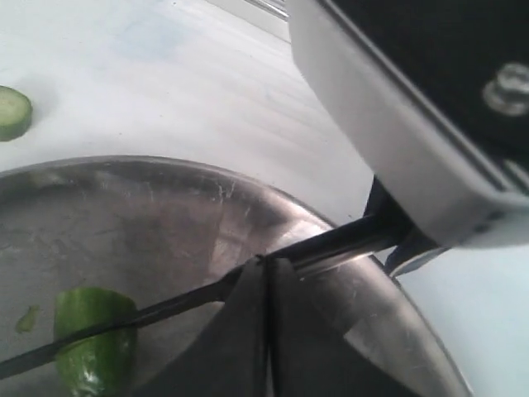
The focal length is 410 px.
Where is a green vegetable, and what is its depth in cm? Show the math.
Position in the image: (15, 105)
Edge pixels: (16, 91), (16, 137)
Size in the image = 137 − 91 = 46 px
Real size ≈ 2.4 cm
Depth = focal length × real size ÷ size in the image = 410 × 2.4 ÷ 46 = 21.4 cm
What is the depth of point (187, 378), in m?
0.06
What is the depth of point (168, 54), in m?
0.27
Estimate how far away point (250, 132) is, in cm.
24.6
